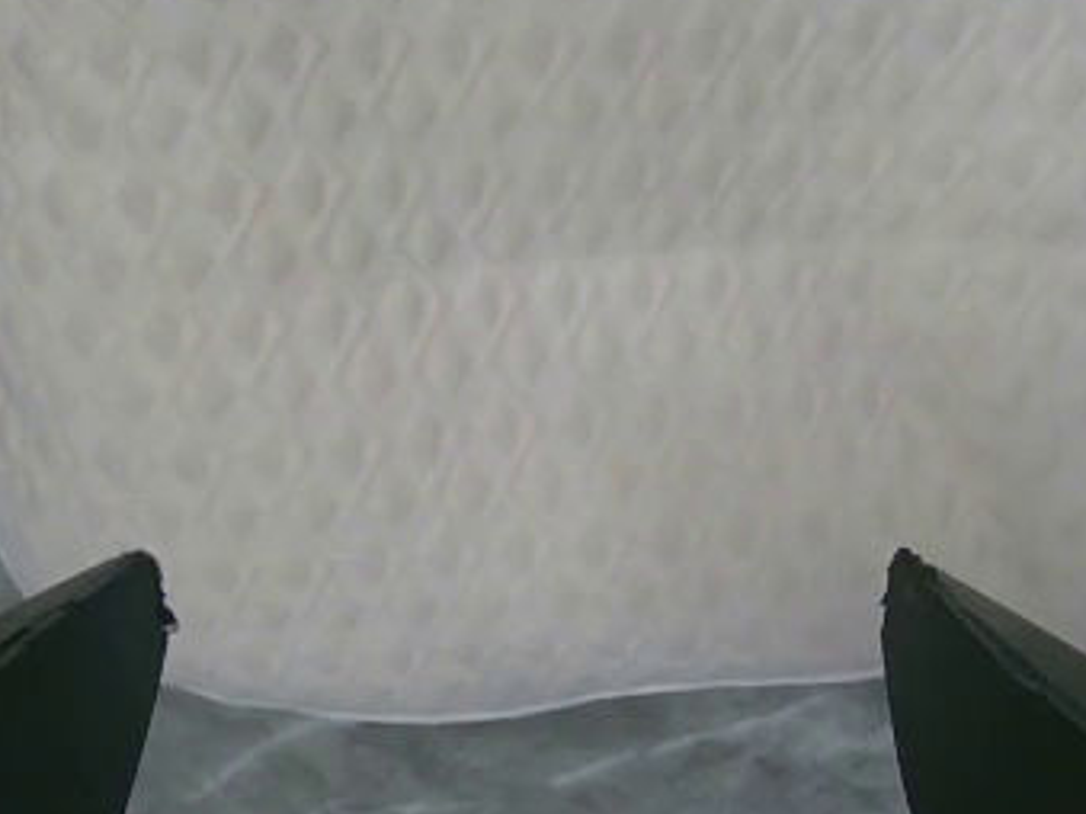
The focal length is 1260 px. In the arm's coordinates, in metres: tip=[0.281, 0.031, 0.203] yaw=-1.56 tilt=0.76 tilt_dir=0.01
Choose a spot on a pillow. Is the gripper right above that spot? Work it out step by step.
Pillow: at (728, 152)
Spot straight below the gripper: (544, 449)
Gap right in the image ≈ 0.038 m
Gap up in the image ≈ 0.062 m
Image right, in the arm's axes = (cos(yaw), sin(yaw)) = (cos(-1.56), sin(-1.56)) = (0.011, -1.000)
Image up, in the arm's axes = (-sin(yaw), cos(yaw)) = (1.000, 0.011)
Move = gap right * image right + gap up * image up = 0.038 * (0.011, -1.000) + 0.062 * (1.000, 0.011) = (0.062, -0.037) m
Goal = tip + move = (0.281, 0.031) + (0.062, -0.037) = (0.343, -0.006) m
Length of the move = sqrt(0.062^2 + (-0.037)^2) = 0.072 m
Lined up (within 0.02 m)? 0.072 >= 0.02, so no
